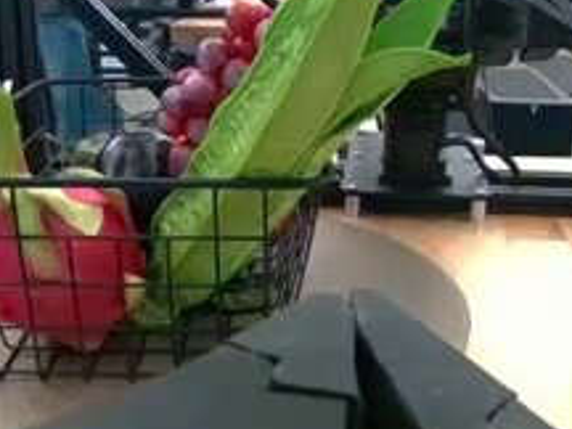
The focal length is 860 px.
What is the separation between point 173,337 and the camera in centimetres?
52.4

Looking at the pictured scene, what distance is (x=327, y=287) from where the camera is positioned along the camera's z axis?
0.60 metres

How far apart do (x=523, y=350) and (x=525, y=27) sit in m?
0.20

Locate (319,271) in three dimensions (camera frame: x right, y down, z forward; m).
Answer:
(0.023, 0.041, 0.626)

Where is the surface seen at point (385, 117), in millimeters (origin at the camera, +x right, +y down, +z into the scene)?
(87, -86, 762)

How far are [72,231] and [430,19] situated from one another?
214 mm

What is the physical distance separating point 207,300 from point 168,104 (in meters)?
0.14

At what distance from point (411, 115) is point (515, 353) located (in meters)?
0.29

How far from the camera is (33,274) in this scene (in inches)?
17.82

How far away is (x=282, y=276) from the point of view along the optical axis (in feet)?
1.84

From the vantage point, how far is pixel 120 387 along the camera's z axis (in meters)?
0.47

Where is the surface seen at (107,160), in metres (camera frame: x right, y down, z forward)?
(-0.109, -0.033, 0.514)

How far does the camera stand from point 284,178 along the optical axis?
1.386 feet

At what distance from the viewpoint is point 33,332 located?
18.86 inches

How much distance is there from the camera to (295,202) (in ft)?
1.54

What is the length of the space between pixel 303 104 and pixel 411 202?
36.6 centimetres

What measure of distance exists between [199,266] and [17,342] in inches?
5.05

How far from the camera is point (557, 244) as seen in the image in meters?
0.68
